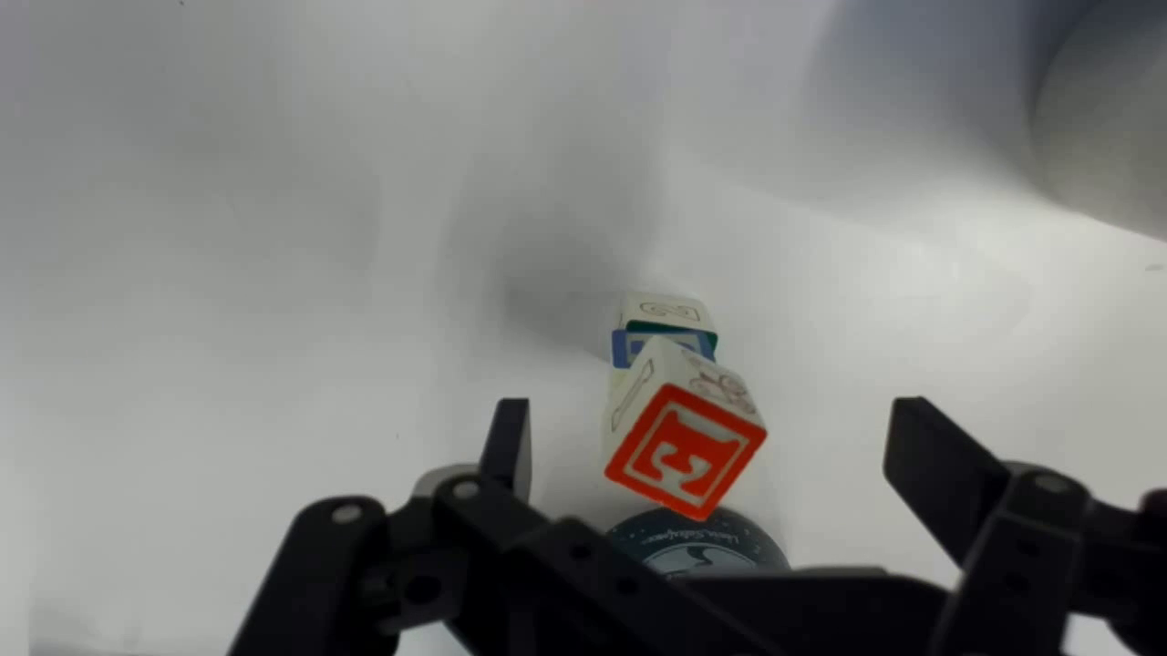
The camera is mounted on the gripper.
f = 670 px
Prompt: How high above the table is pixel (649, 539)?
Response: about 22 mm

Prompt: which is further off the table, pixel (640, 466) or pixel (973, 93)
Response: pixel (640, 466)

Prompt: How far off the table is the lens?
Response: about 228 mm

